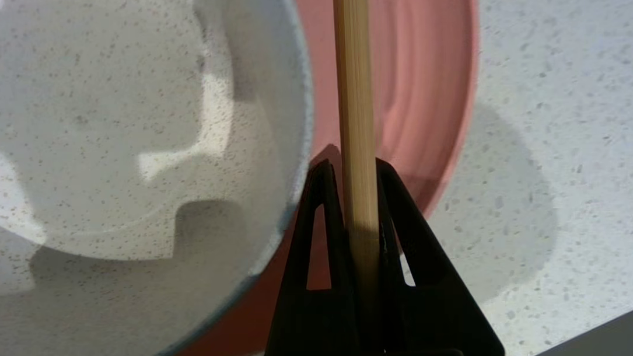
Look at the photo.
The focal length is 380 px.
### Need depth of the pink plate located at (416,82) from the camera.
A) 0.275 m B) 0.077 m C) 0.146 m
C

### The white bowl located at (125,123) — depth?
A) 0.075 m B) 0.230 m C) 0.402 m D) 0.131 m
D

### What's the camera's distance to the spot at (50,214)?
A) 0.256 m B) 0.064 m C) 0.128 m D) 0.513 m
C

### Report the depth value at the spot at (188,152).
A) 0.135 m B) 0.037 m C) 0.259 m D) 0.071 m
A

